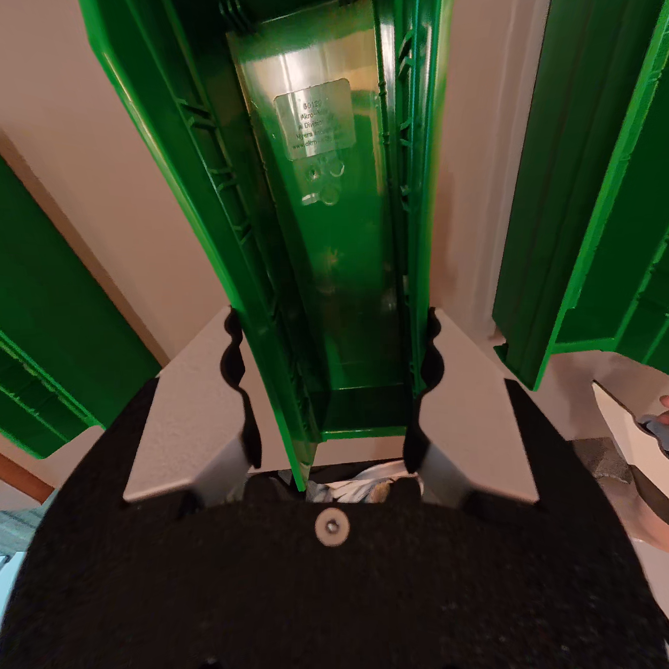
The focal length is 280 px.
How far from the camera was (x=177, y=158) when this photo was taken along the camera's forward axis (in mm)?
101

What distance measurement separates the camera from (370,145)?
157 millimetres

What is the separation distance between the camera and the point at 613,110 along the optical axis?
12.7 centimetres

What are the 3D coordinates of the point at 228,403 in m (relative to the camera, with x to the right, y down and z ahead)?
(-0.030, 0.019, 0.079)

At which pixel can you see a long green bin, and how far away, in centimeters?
(347,224), 18.1 centimeters

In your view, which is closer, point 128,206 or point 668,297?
point 668,297

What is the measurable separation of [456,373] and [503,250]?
22.0 centimetres

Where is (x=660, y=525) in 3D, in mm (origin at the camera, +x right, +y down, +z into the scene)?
(311, 182, 268)

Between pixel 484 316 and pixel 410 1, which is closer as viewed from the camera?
pixel 410 1

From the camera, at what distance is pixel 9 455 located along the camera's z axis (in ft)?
1.544

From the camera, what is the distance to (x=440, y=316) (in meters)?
0.120

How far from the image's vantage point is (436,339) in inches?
4.17

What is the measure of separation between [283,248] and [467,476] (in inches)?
6.57

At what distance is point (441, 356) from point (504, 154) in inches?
8.17

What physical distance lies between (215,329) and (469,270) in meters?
0.242

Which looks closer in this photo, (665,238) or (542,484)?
(542,484)

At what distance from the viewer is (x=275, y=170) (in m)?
0.168

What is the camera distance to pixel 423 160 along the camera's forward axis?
0.103 metres
